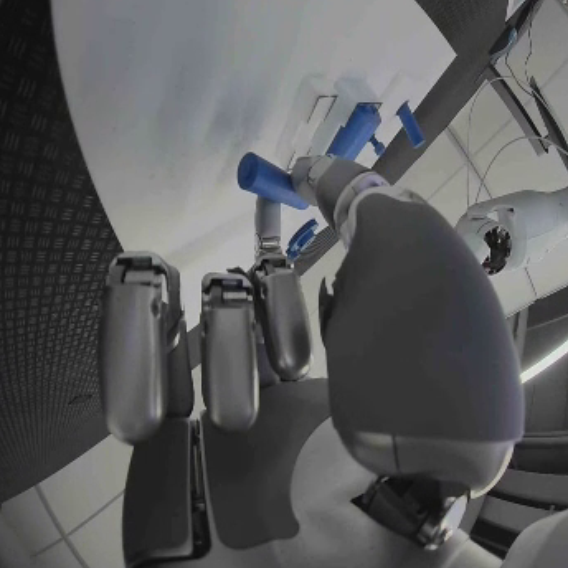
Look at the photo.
Question: From this vantage point, how far off is the spot at pixel x=423, y=30? I need it in centimeters. Just the number.
Answer: 10.9

Question: Not the pixel distance, the real one: how far is the spot at pixel x=332, y=129 from the spot at pixel x=164, y=243? I need it in centimeters. Just the number.
Answer: 13.0

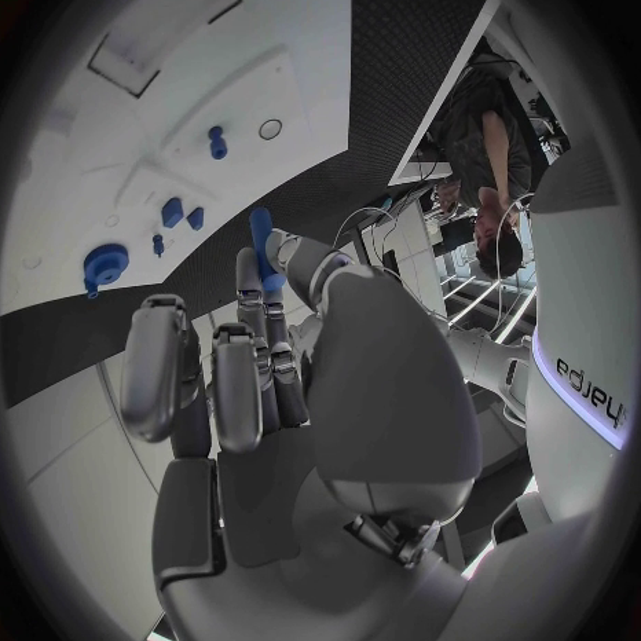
Question: From this vantage point, how far off is the spot at pixel x=446, y=229? I need it in centimeters. Just the number.
Answer: 210.9

Question: Not the pixel distance, the real one: how far is the spot at pixel x=359, y=160 from the spot at pixel x=446, y=229? I need it in centimeters. Just the number.
Answer: 261.3

